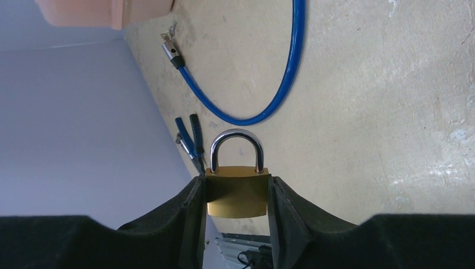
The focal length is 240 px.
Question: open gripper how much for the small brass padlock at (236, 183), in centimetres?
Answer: Close to 3.7 centimetres.

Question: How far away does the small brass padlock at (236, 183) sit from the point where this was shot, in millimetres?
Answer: Around 142 millimetres.

